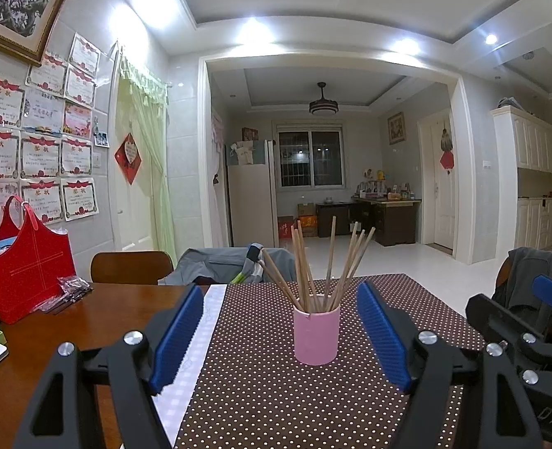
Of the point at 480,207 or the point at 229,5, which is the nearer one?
the point at 229,5

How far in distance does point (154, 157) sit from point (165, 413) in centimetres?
217.9

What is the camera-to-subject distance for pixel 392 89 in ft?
11.124

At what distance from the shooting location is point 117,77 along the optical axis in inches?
48.37

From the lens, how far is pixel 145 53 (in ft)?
5.136

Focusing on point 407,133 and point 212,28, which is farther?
point 407,133

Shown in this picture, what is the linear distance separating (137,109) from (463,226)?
370.0 cm

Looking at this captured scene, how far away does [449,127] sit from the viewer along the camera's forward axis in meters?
2.830

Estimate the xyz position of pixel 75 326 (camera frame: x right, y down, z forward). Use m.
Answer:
(-0.528, 0.270, 0.472)

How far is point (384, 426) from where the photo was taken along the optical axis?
23.1 centimetres

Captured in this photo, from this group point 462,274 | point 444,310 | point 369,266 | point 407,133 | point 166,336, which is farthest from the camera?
point 407,133

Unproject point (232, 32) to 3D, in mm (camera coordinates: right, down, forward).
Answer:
(-417, -1803, 1875)

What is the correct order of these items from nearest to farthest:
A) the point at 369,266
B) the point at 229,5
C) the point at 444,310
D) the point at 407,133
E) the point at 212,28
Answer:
the point at 444,310 < the point at 229,5 < the point at 212,28 < the point at 369,266 < the point at 407,133

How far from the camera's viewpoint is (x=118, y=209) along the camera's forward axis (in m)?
1.559

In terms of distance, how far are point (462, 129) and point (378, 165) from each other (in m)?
2.535

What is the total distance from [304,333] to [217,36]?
2.563 meters

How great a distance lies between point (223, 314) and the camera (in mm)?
589

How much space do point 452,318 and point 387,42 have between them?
2716 millimetres

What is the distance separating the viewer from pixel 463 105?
223.4cm

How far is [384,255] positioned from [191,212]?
2.562 meters

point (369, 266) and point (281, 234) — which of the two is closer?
point (369, 266)

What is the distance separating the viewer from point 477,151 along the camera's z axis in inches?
90.63

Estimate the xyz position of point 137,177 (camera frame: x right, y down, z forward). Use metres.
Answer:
(-1.148, -0.380, 1.856)
